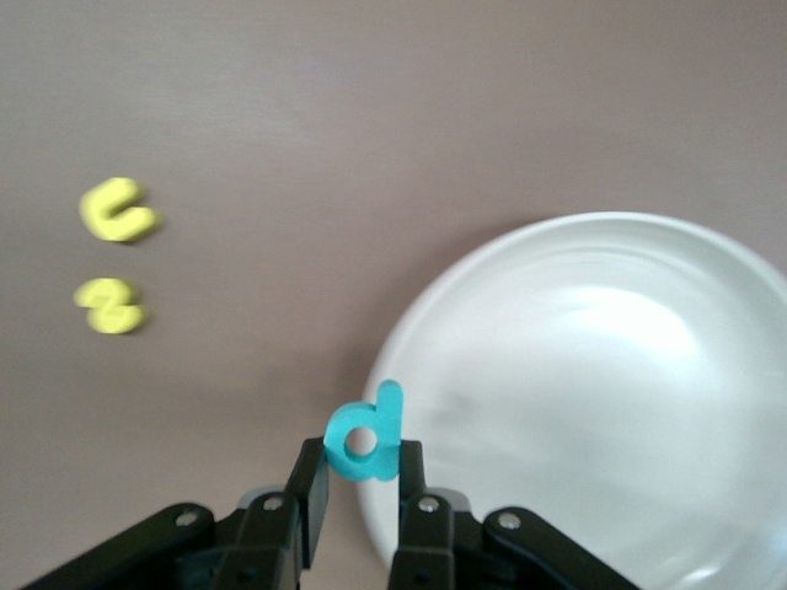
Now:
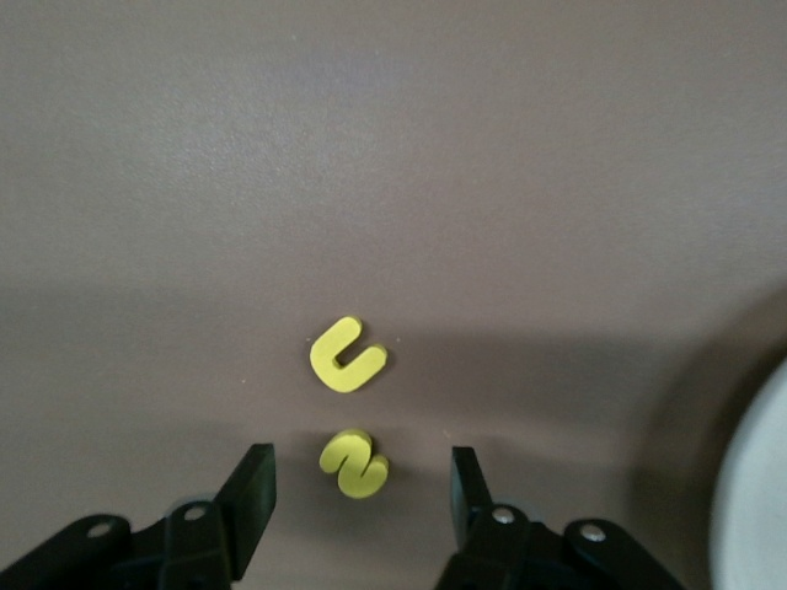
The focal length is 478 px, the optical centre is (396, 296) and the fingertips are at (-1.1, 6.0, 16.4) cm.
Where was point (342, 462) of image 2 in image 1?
[96, 301]
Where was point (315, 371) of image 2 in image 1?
[80, 217]
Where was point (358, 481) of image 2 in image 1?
[110, 319]
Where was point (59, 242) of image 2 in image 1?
out of view
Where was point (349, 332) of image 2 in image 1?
[122, 190]
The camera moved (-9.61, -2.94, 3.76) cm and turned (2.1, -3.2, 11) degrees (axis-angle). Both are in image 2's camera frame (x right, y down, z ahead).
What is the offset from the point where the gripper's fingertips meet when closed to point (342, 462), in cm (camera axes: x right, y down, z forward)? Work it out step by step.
In image 1: (96, 301)
Lens distortion: small
With the camera's turn undone = (96, 301) rotated by (-2.1, 3.2, -11) degrees = (139, 371)
Disparity in x = 139 - 342 = -203 px
Pixels from centre = 139 - 396 = -257 px
Depth = (focal length * move right - pixels from centre * move ahead) / disparity = (478 * (-9.61) - (-257) * 3.76) / (-203) = (-4593.58 - (-966.32)) / (-203) = -3627.26 / (-203) = 17.9 cm
Right of the camera = (x - centre x) * depth / focal length = (342 - 396) * 17.9 / 478 = -2.0 cm
Down from the camera = (y - centre y) * depth / focal length = (462 - 296) * 17.9 / 478 = 6.2 cm
From the fingertips = (right, down, depth) - fingertips = (-2.0, 6.2, 17.9) - (-1.1, 6.0, 16.4) = (-0.9, 0.2, 1.5) cm
If I closed now, would that point be between the fingertips? maybe
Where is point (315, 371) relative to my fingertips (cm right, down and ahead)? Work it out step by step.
In image 1: (80, 217)
Lens distortion: small
With the camera's turn undone = (80, 217) rotated by (-2.1, 3.2, -11) degrees = (111, 294)
Disparity in x = 111 - 315 = -204 px
Pixels from centre = 111 - 396 = -285 px
Depth = (focal length * move right - pixels from centre * move ahead) / disparity = (478 * (-9.61) - (-285) * 3.76) / (-204) = (-4593.58 - (-1071.6)) / (-204) = -3521.98 / (-204) = 17.3 cm
Right of the camera = (x - centre x) * depth / focal length = (315 - 396) * 17.3 / 478 = -2.9 cm
Down from the camera = (y - centre y) * depth / focal length = (371 - 296) * 17.3 / 478 = 2.7 cm
From the fingertips = (right, down, depth) - fingertips = (-2.9, 2.7, 17.3) - (-1.1, 6.0, 16.4) = (-1.8, -3.3, 0.9) cm
If I closed now, would that point be between the fingertips? no
